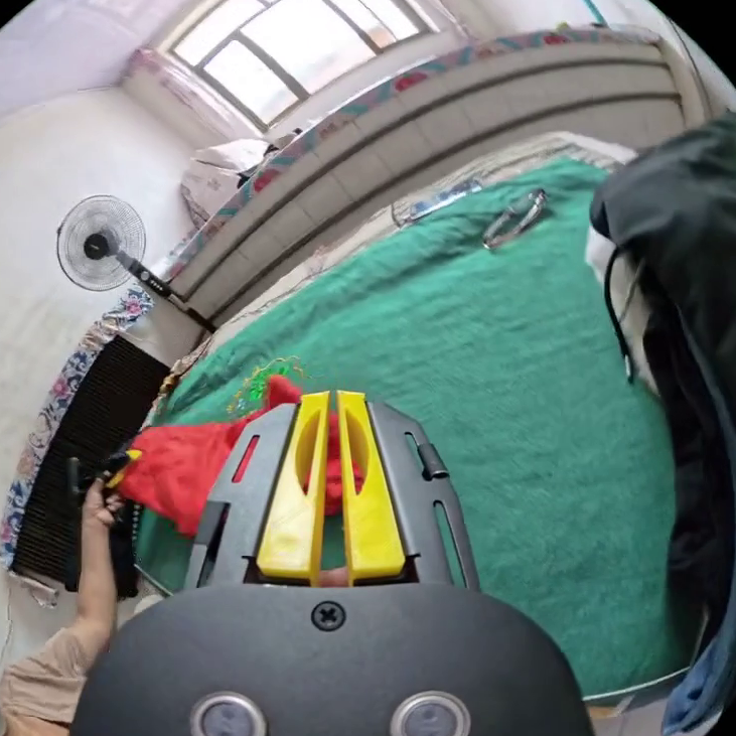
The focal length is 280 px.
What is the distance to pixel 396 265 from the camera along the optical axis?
518 mm

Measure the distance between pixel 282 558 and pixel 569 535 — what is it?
231mm

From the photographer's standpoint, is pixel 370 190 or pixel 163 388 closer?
pixel 163 388

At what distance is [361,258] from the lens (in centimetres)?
59.7

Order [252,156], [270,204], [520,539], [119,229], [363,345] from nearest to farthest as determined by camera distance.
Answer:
[520,539], [363,345], [119,229], [270,204], [252,156]

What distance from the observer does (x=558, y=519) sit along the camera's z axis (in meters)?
0.181

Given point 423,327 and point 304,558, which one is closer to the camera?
point 304,558

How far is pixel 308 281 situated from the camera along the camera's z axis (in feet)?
2.481

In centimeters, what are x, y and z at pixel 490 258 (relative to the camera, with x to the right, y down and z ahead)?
(19.0, -17.1, 40.4)

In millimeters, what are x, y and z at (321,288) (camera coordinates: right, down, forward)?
(-104, -184, 634)

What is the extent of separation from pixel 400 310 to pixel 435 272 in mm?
96

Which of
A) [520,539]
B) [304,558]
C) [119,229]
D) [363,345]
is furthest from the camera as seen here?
[119,229]

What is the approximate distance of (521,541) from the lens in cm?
18.7

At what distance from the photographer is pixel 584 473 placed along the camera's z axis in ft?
0.623

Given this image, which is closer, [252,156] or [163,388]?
[163,388]

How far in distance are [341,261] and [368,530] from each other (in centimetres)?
71.7

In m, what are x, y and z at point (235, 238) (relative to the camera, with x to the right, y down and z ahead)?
(-0.692, -0.715, 1.340)

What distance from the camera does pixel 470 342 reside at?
33.7 centimetres

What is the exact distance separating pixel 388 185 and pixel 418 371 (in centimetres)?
120.4

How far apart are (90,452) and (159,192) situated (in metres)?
2.218

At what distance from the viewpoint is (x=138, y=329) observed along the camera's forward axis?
4.292ft

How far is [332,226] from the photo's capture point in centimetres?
133.7

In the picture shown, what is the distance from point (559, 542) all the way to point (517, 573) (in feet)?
0.138
